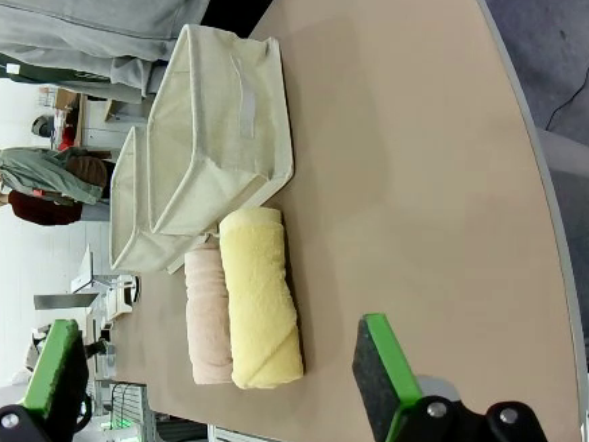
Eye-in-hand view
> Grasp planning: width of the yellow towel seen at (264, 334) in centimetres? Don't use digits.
Seven centimetres.
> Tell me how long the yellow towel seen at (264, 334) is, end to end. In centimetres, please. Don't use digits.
Twenty-one centimetres.
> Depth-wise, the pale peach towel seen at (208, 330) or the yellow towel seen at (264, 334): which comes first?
The yellow towel.
